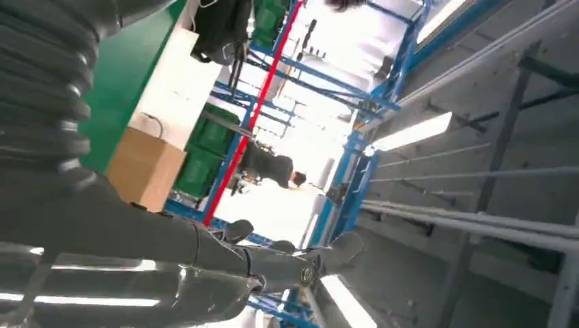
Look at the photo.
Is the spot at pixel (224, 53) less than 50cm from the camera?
no
